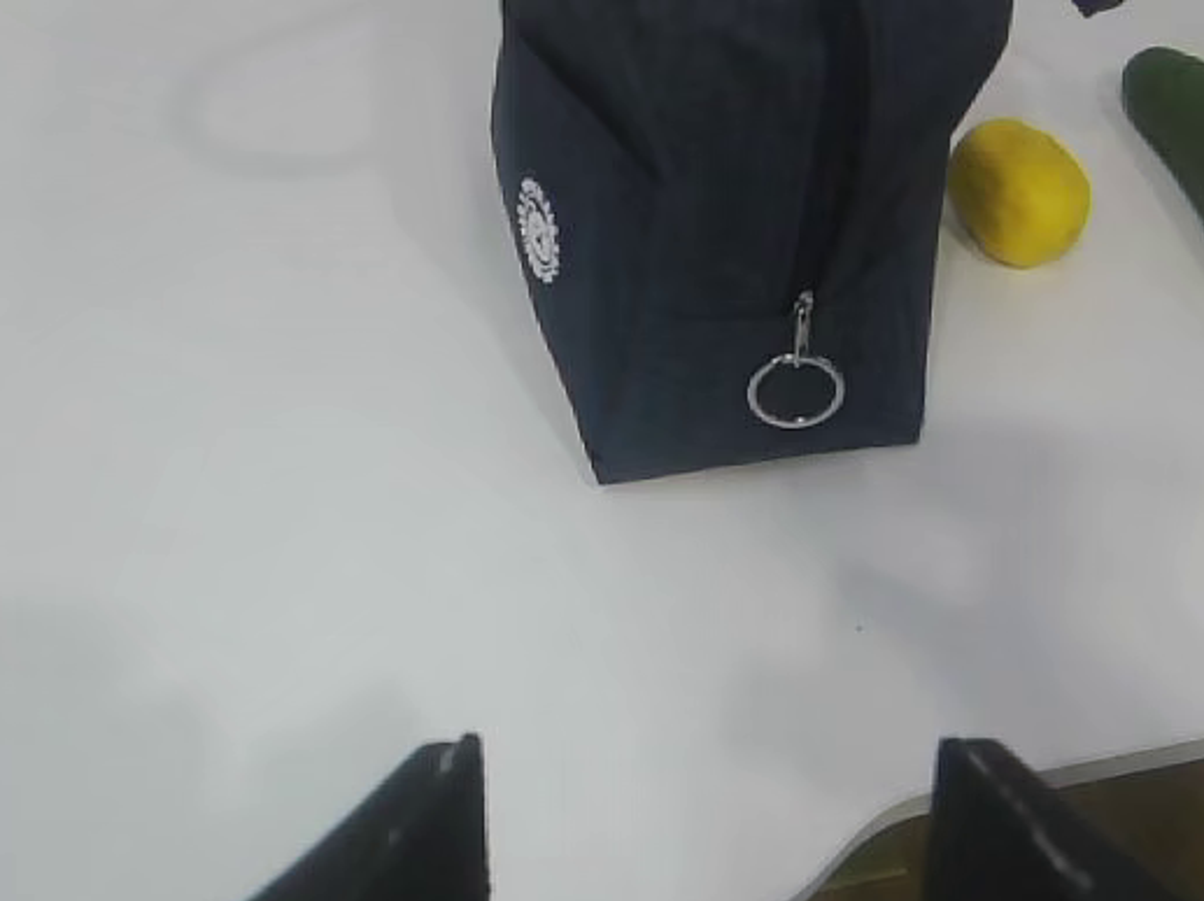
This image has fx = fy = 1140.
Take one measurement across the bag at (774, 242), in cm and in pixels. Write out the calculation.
Physical size: about 13.4 cm
Endpoints: (518, 242), (935, 242)
Size in pixels = 935 - 518 = 417 px
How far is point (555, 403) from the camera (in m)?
0.397
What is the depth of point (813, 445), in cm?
36.9
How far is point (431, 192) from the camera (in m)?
0.462
